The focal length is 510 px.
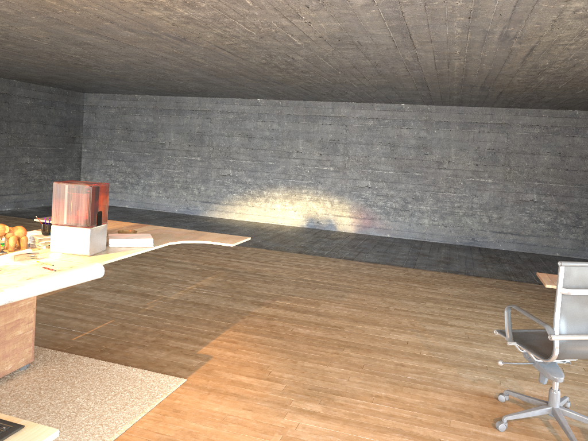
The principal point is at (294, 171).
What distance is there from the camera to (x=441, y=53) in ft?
16.0

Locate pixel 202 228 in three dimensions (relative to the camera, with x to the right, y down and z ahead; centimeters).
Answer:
(-170, 107, 946)

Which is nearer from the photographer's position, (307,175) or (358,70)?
(358,70)

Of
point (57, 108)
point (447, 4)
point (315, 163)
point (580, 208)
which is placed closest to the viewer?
point (447, 4)

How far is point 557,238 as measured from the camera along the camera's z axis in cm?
905

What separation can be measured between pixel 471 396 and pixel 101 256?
2.53 metres

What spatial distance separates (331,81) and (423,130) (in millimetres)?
3159

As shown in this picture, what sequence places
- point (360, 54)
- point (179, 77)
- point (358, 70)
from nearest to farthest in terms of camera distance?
point (360, 54)
point (358, 70)
point (179, 77)

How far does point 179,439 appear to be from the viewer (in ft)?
8.43

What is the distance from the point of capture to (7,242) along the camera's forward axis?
3276mm

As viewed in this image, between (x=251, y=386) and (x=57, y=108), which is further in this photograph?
(x=57, y=108)

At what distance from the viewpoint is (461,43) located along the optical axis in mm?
4389

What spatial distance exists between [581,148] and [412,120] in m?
2.97

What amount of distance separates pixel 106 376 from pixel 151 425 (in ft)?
2.15

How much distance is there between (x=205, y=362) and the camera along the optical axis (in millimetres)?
3499

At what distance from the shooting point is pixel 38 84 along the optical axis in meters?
10.6

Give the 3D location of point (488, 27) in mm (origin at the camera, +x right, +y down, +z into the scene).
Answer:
(1462, -1083, 3811)

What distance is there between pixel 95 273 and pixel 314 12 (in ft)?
7.63

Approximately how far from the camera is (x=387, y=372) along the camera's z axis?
352 cm

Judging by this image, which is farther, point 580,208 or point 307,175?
point 307,175

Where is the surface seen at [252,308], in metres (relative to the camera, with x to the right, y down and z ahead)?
(-0.39, 1.28, 4.72)

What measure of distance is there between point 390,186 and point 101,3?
708 centimetres

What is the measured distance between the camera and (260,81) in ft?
25.5
